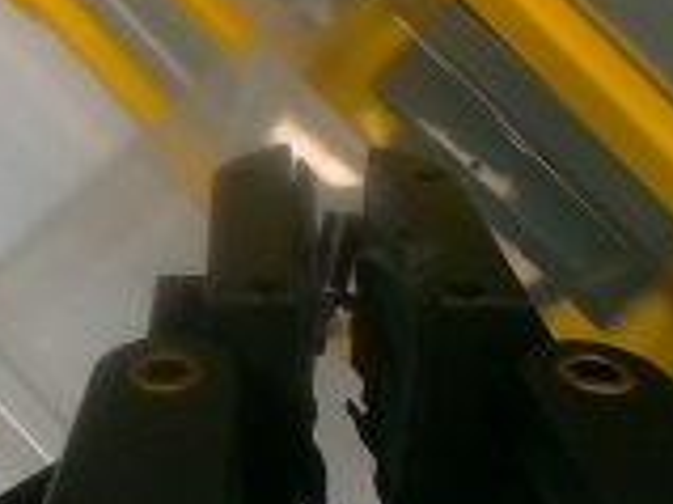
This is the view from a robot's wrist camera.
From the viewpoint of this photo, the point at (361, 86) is 0.253 meters away.
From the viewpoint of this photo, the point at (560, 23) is 0.154 meters away.
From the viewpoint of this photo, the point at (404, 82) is 0.255 meters away.
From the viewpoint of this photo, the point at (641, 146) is 0.156 meters away.
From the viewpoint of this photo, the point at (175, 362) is 0.074 meters away.
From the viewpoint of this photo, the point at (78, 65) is 0.352 meters away.
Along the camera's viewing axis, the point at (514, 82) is 0.245 meters out.
